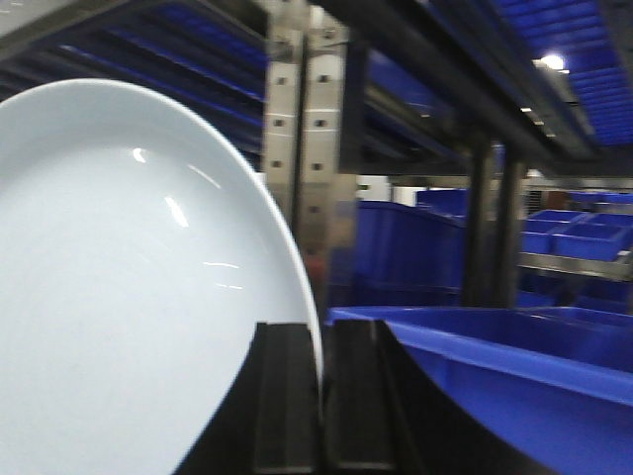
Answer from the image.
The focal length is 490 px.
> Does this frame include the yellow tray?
Nope
> From where this photo was taken, how far away is point <361, 269>?
932 mm
> Judge whether point <152, 297> lies more than 60 mm away from the camera.
Yep
> Measure the straight-line distance from point <331, 56> to the plate at <130, 298>. (Use 'not visible' if it's out of view.)
438 mm
